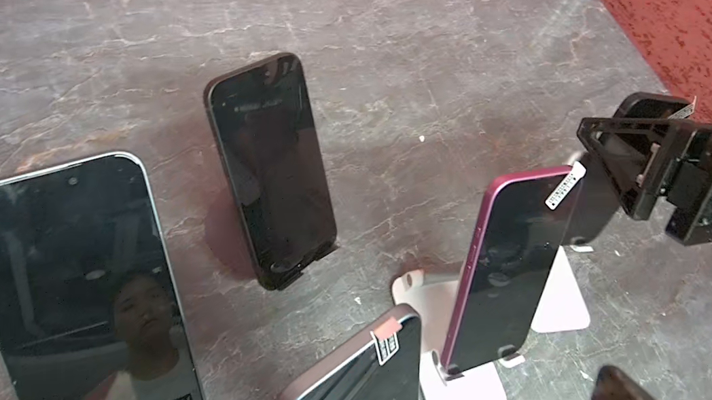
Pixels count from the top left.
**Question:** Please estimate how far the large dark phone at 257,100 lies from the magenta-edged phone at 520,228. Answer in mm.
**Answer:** 177

